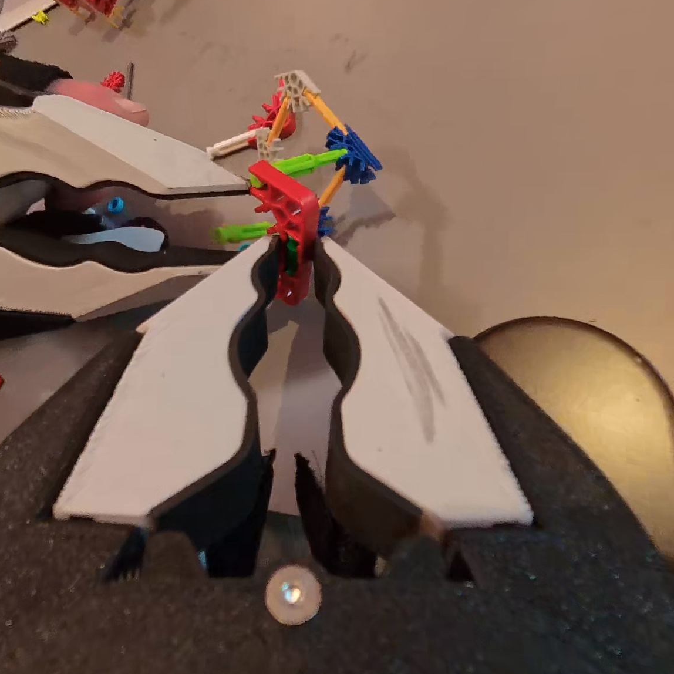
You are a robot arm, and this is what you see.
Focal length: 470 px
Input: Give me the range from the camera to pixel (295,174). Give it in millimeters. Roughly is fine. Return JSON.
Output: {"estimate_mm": 147}
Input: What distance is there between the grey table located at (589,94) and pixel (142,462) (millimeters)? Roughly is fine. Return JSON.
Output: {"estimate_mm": 182}
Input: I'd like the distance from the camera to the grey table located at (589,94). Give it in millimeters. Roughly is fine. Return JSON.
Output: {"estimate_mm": 165}
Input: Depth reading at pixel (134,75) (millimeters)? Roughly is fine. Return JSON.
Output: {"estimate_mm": 285}
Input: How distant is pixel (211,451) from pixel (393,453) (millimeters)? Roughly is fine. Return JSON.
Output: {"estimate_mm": 28}
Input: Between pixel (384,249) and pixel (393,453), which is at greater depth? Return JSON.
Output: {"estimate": "pixel (384,249)"}
